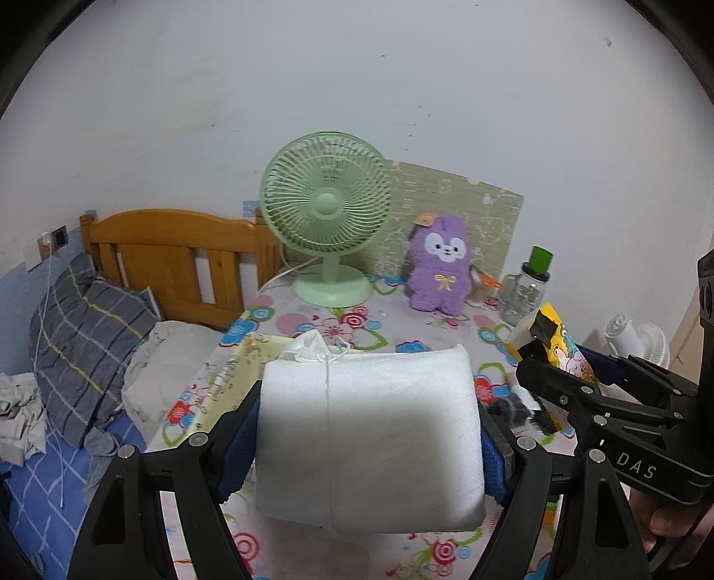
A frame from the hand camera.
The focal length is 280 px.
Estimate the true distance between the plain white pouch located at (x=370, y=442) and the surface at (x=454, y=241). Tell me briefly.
From the plain white pouch located at (x=370, y=442) to the surface at (x=454, y=241) it is 54.1 cm.
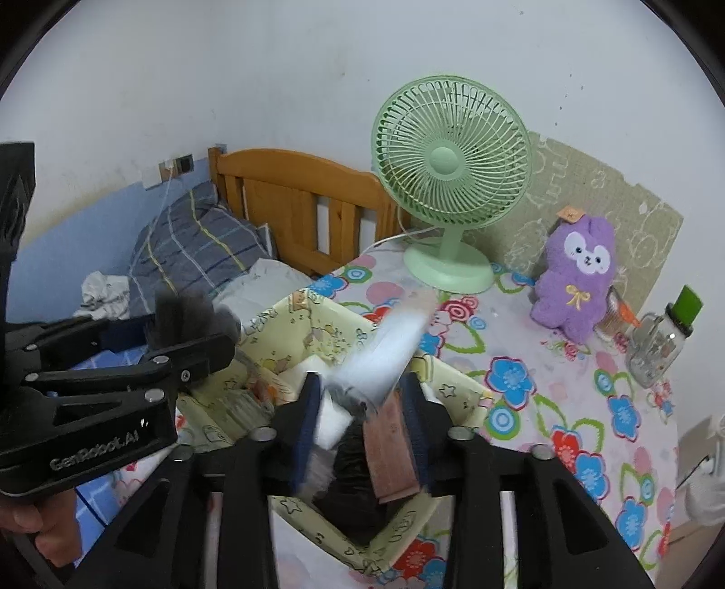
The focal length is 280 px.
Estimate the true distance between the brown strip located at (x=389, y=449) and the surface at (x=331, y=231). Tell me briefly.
From the brown strip located at (x=389, y=449) to the surface at (x=331, y=231) it is 66.7 cm.
